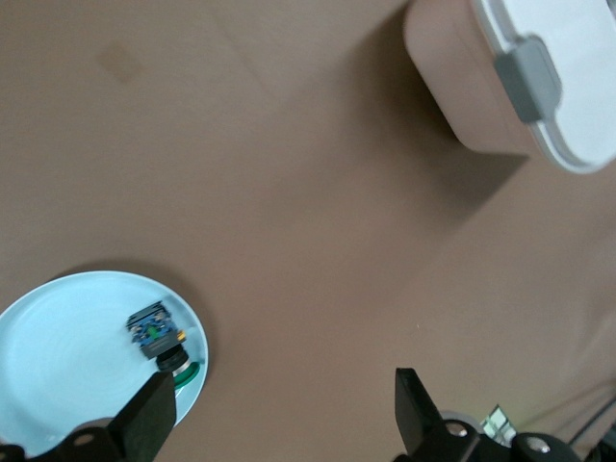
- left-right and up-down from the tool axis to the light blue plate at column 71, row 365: left: 21.1 cm, down: 7.3 cm
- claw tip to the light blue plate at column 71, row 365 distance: 28.1 cm
